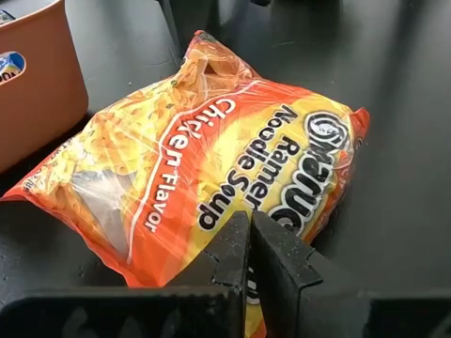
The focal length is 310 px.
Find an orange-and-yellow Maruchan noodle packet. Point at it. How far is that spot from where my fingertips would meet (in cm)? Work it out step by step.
Where the fingertips would meet: at (249, 225), depth: about 11.0 cm
Orange-and-yellow Maruchan noodle packet: at (222, 142), depth: about 12.1 cm
Forward = object depth - fingertip depth = 12.1 - 11.0 = 1.1 cm
Right of the fingertips: about -1.0 cm
Down from the fingertips: about -3.1 cm
Straight-line distance = sqrt(forward^2 + right^2 + down^2) = sqrt(1.1^2 + (-1.0)^2 + (-3.1)^2) = 3.4 cm
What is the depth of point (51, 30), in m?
0.176
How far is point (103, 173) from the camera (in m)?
0.120
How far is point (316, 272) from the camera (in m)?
0.063
